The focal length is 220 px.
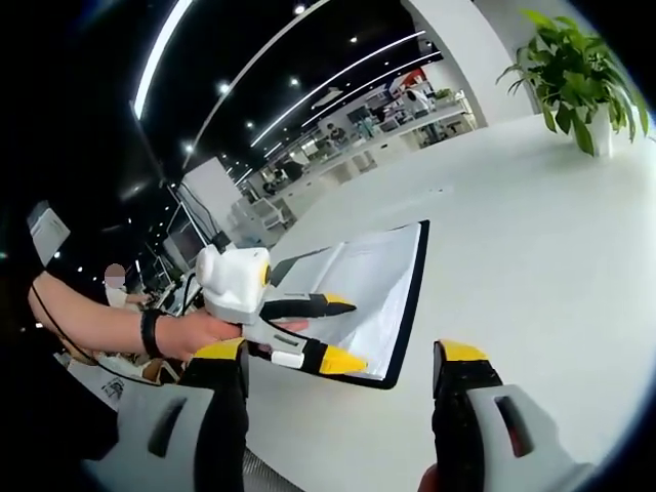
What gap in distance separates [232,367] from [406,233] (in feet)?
1.205

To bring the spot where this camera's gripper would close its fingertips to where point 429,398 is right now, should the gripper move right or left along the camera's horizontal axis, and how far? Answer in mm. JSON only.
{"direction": "right", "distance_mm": 83}

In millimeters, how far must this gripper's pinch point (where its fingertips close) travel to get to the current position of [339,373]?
138

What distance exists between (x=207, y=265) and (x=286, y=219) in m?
3.361

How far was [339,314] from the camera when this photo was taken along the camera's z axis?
305 mm

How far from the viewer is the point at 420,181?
0.582m

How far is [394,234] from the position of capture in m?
0.420

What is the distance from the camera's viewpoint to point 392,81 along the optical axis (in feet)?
13.872

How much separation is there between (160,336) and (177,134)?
4.203m

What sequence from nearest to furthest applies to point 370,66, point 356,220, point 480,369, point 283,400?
1. point 480,369
2. point 283,400
3. point 356,220
4. point 370,66

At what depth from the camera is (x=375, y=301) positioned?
290mm

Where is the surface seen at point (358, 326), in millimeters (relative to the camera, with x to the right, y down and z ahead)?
(29, 98, 268)

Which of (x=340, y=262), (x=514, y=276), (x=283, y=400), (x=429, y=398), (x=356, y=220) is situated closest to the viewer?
(x=429, y=398)

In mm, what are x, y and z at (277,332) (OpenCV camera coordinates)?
(-62, 87, 213)

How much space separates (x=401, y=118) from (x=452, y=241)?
4532 millimetres

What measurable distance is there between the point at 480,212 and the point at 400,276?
0.628ft

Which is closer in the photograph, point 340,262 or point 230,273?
point 230,273

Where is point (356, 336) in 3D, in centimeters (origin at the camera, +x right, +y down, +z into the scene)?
(2.5, 10.7, 25.4)

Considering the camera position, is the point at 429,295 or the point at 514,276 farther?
the point at 429,295

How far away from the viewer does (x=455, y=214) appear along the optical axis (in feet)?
1.180

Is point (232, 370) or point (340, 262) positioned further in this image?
point (340, 262)

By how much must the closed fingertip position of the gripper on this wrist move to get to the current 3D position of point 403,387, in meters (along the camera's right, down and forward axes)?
(0.063, 0.075, 0.052)

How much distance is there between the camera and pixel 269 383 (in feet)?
0.903

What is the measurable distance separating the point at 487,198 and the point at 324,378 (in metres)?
0.414

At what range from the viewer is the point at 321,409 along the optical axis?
20.1 cm

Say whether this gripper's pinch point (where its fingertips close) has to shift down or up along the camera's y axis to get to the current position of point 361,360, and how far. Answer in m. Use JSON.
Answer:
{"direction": "down", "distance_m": 0.054}

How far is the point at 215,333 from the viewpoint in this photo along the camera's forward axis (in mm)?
199
